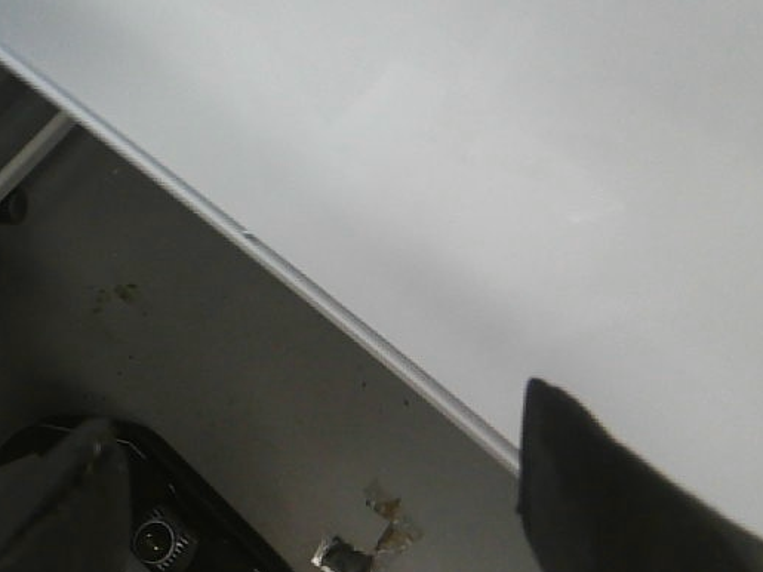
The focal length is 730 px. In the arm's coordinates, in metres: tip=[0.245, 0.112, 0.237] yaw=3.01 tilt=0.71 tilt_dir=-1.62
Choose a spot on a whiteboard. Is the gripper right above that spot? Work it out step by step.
Whiteboard: at (465, 120)
Going straight down, the gripper lands at: (379, 526)
Error right in the picture ≈ 0.051 m
Error up in the picture ≈ 0.159 m
Picture right, in the arm's axes = (cos(yaw), sin(yaw)) = (cos(3.01), sin(3.01)) = (-0.991, 0.131)
Picture up, in the arm's axes = (-sin(yaw), cos(yaw)) = (-0.131, -0.991)
Move = error right × picture right + error up × picture up = 0.051 × (-0.991, 0.131) + 0.159 × (-0.131, -0.991) = (-0.071, -0.151) m
Goal = tip + move = (0.245, 0.112) + (-0.071, -0.151) = (0.174, -0.039) m
Length of the move = √((-0.071)² + (-0.151)²) = 0.167 m
Lined up (within 0.02 m)? 0.167 ≥ 0.02, so no
